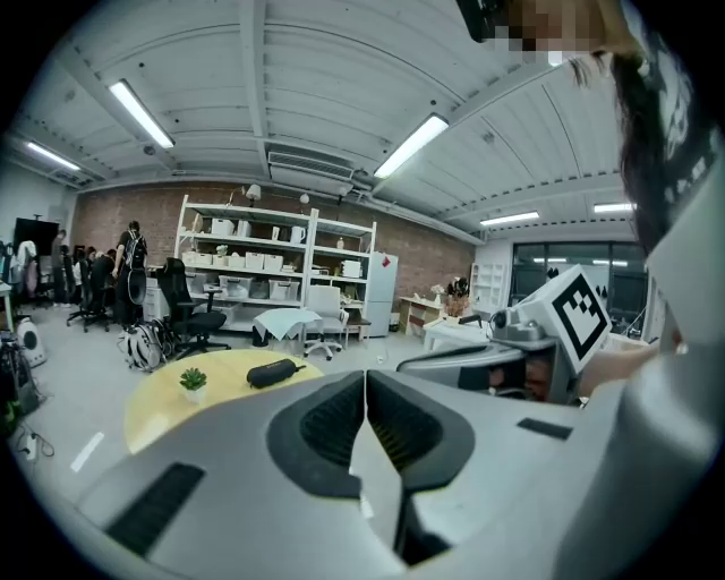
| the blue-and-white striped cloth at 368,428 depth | can't see any blue-and-white striped cloth |
| case pixel | 274,370 |
